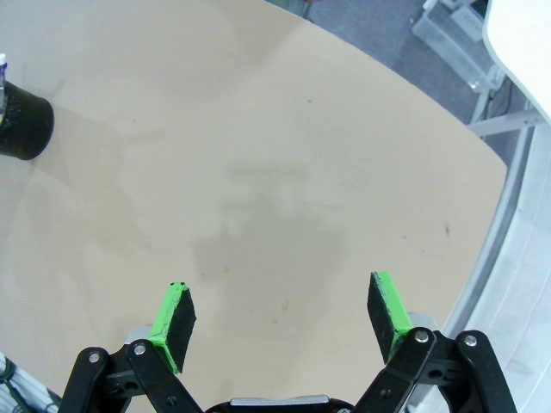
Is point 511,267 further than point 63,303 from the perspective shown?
Yes

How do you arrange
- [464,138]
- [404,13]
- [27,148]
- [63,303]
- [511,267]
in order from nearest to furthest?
[27,148] → [63,303] → [464,138] → [511,267] → [404,13]

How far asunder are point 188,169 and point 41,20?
0.322 meters

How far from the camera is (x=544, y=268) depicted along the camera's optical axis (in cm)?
100.2

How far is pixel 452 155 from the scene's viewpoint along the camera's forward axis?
362 mm

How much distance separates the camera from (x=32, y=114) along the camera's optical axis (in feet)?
0.825

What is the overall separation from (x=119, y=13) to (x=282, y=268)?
374mm

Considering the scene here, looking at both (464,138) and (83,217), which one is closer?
(83,217)

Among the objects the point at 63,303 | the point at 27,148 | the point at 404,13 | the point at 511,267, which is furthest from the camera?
the point at 404,13

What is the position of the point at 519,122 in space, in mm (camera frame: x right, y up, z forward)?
(573, 214, 553)

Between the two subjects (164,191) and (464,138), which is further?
(464,138)

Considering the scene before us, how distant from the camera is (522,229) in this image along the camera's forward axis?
3.890 feet

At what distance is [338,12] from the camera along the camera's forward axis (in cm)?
122.2

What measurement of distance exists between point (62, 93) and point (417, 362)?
0.416 meters

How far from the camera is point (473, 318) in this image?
116.0 centimetres

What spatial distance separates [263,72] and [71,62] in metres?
0.242

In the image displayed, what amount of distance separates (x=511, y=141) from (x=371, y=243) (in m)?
1.732

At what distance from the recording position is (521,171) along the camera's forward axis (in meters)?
1.327

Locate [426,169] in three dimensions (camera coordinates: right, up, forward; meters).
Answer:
(0.188, 0.056, 0.358)

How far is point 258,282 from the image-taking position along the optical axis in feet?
1.104

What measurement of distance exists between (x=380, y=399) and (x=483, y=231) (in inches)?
16.09

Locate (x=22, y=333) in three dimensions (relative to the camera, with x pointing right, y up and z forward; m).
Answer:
(-0.341, -0.162, 0.297)

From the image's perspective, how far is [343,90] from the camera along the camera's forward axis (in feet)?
1.115
